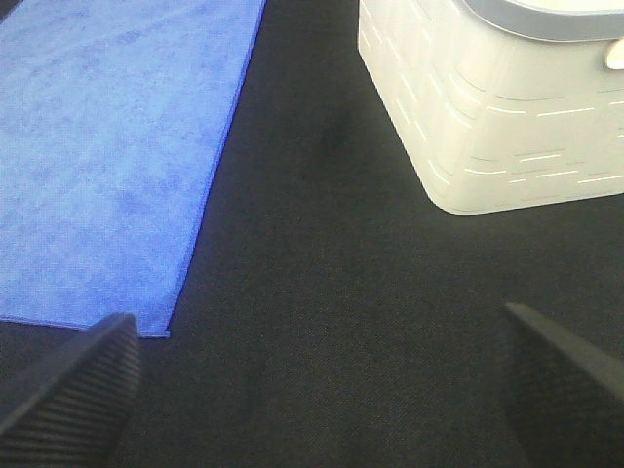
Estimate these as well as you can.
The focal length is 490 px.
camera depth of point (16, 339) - 36.1 centimeters
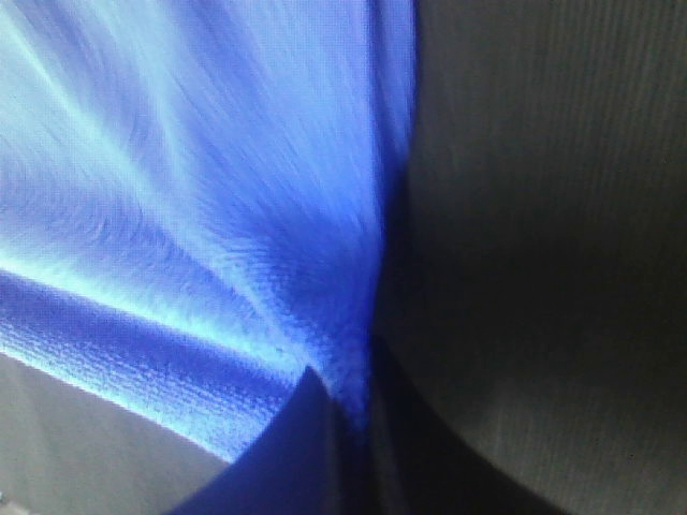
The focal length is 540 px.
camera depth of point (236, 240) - 14.0 centimeters
